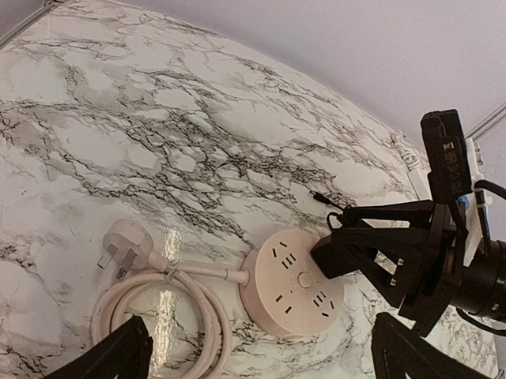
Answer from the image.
> If the wrist camera were rolled a full turn about its viewing axis before the shot, which side of the plug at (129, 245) would the round socket block at (288, 298) appear on, right or left?
(a) left
(b) right
b
> Would pushing the plug toward the gripper mean moving it leftward in the camera's view?
(a) yes
(b) no
b
